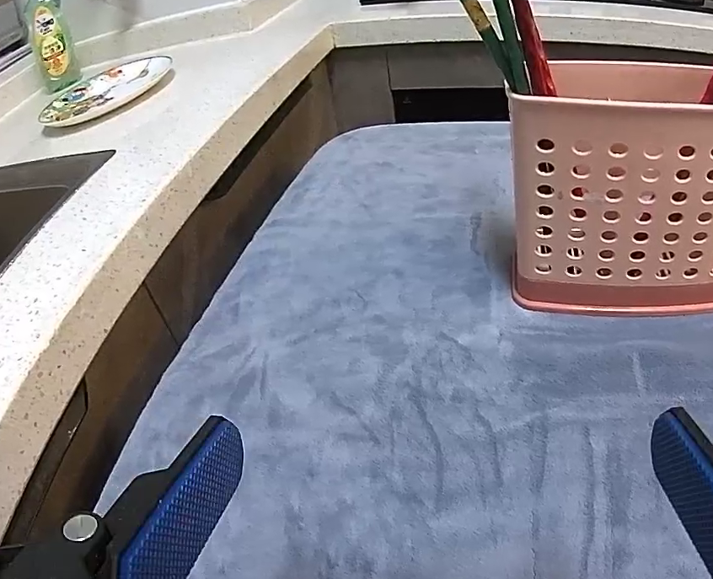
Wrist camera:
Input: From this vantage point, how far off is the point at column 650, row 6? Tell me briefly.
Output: About 0.628 meters.
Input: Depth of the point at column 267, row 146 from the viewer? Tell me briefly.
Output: It's 0.561 meters away.
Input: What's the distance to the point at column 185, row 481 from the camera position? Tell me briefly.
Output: Its depth is about 0.092 meters.
